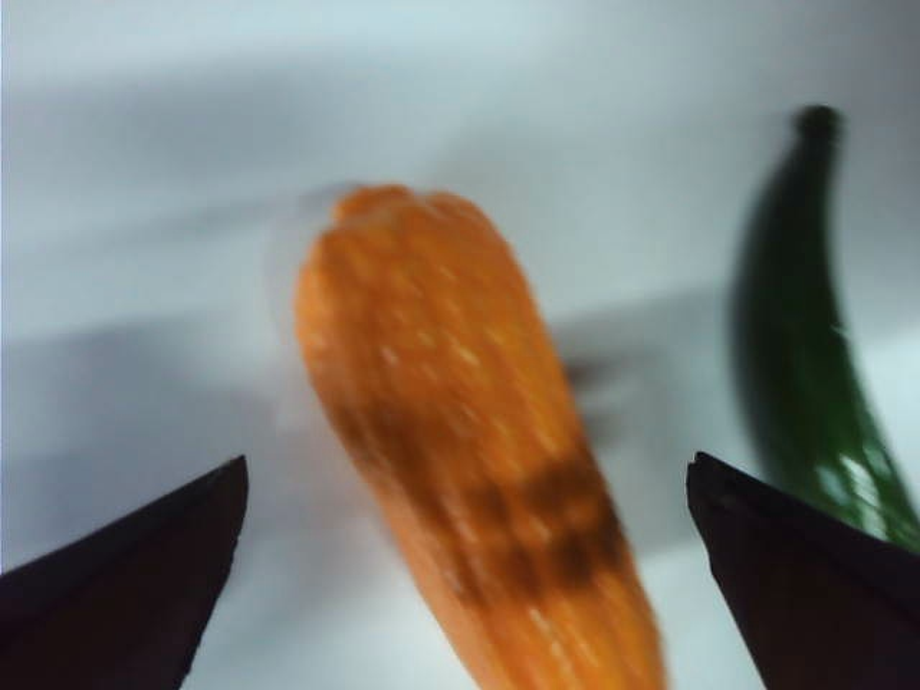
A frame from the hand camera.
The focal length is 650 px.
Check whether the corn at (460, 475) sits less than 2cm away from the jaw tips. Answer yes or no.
Yes

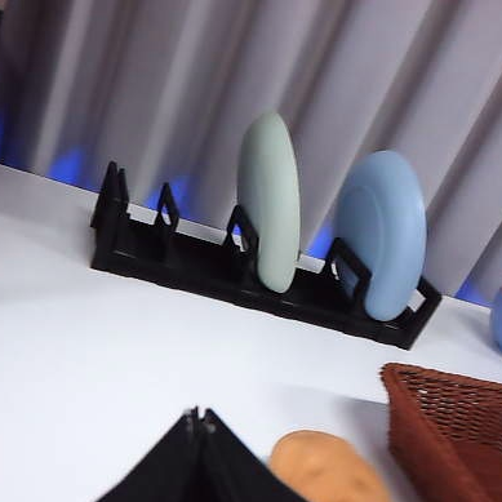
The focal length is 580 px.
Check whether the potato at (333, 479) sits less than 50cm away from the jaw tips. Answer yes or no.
Yes

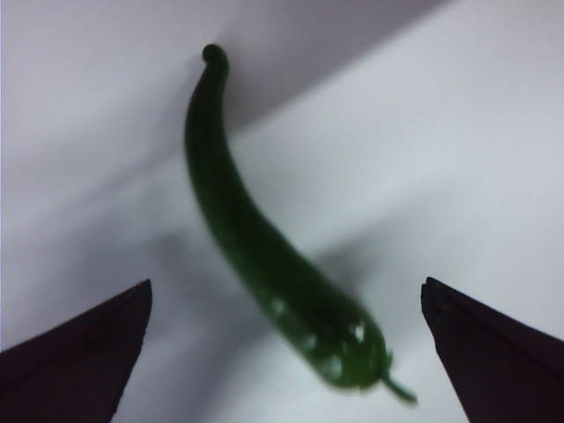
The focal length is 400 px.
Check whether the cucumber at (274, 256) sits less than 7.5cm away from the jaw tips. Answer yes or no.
Yes

